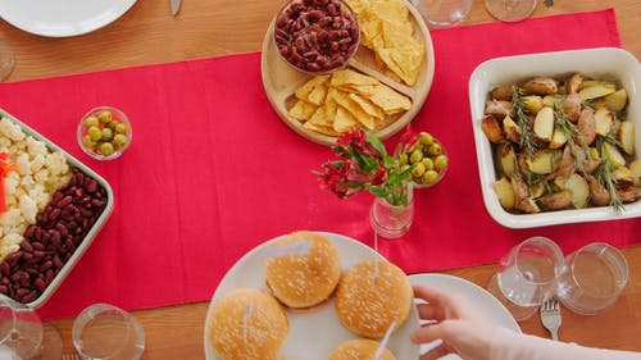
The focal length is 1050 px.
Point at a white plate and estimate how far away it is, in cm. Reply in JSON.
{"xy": [314, 322], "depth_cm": 131.9}
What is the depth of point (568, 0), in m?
1.602
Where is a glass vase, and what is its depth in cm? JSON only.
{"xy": [392, 215], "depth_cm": 146.9}
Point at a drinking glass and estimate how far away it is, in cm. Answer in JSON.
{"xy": [527, 276], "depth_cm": 146.4}
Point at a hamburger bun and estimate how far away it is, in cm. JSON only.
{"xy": [373, 297], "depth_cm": 129.9}
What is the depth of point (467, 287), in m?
1.447
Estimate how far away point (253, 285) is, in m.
1.349
